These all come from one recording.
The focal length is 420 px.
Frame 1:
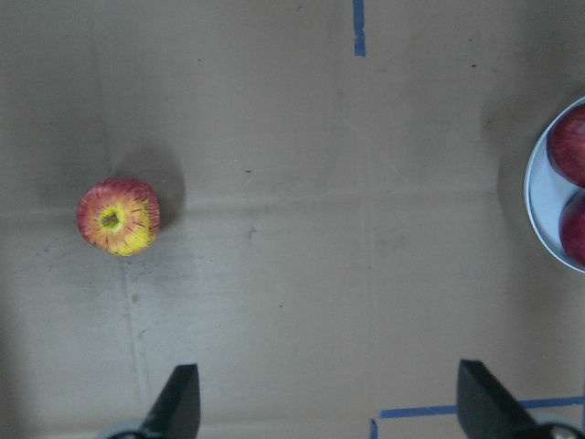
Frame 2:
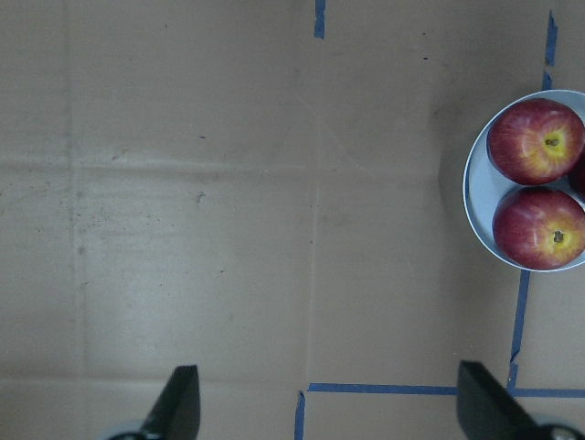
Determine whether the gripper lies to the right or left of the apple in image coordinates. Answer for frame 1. Right
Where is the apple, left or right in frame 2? Right
